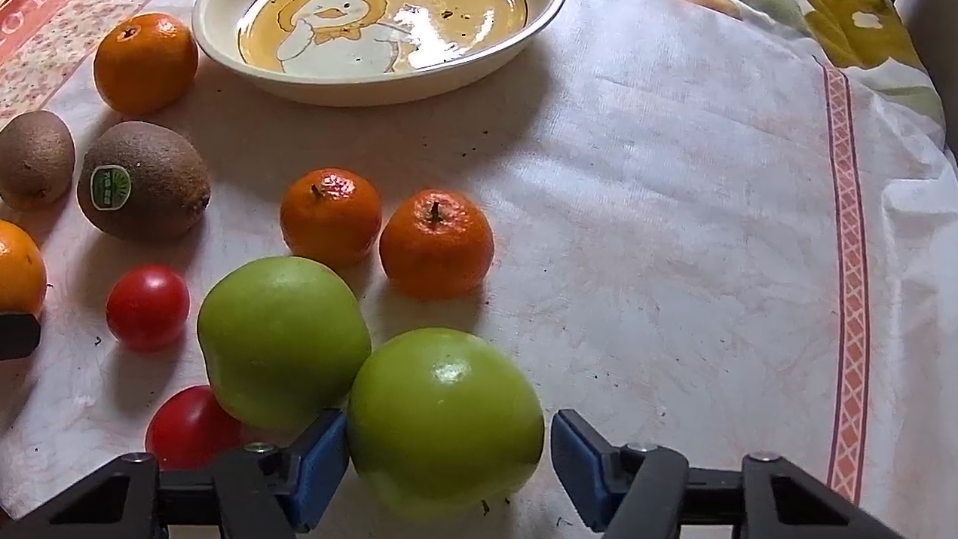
### Which is further into the scene, the white cloth or the green apple at pixel (444,428)?
The white cloth.

### Would you mind estimating how wide the green apple at pixel (444,428) is? (Unit: centimeters)
4.6 cm.

### Any idea how far the green apple at pixel (444,428) is from the white cloth at pixel (657,179)? (Unit: centimeters)
16.6 cm.

